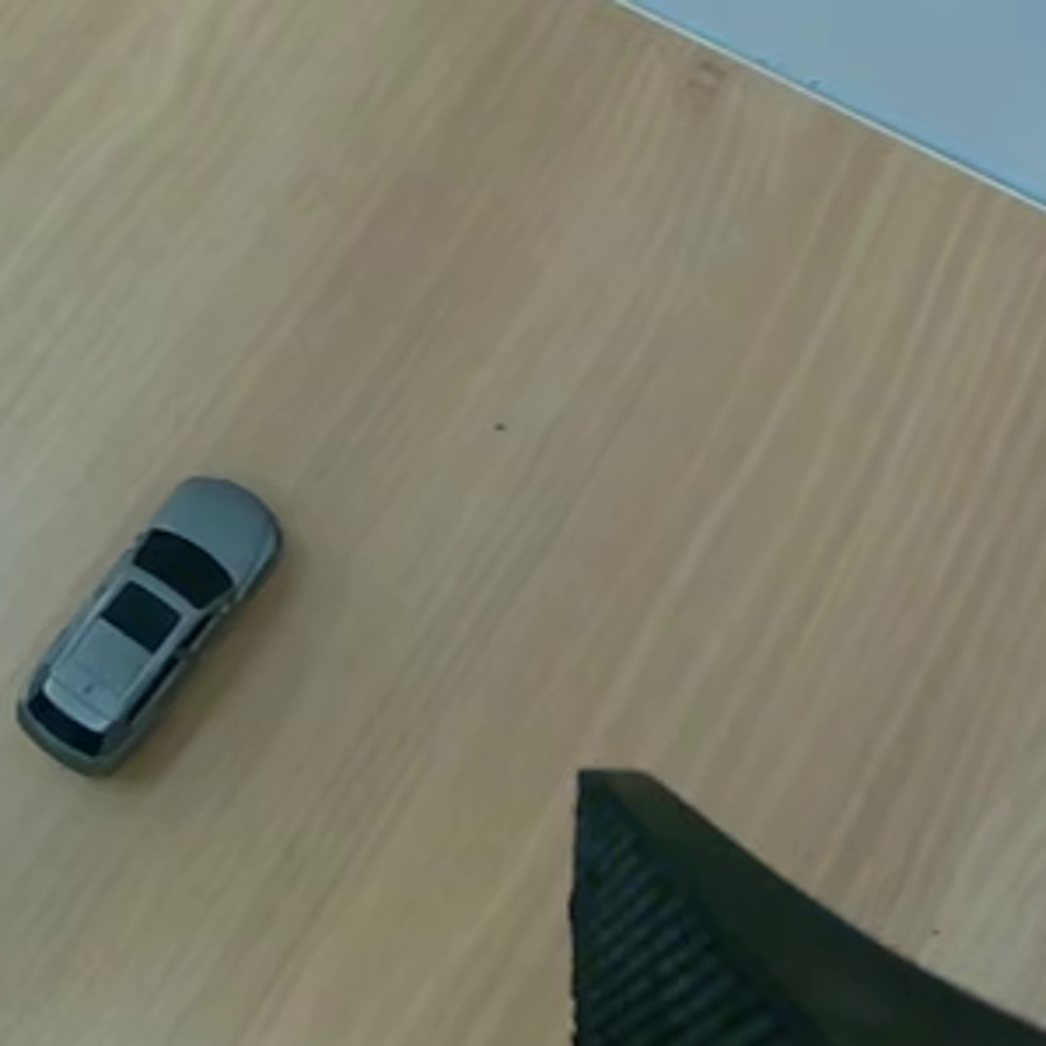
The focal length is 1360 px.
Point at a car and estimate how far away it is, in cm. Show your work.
Pixel: (99, 694)
Edge pixels: (51, 755), (248, 492)
Size in the image = √((248 − 51)² + (755 − 492)²) = 329 px
Real size ≈ 6.8 cm
Distance = focal length × real size ÷ size in the image = 1360 × 6.8 ÷ 329 = 28.1 cm
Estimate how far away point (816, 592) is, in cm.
29.9
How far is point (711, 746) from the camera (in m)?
0.287
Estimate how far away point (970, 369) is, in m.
0.318
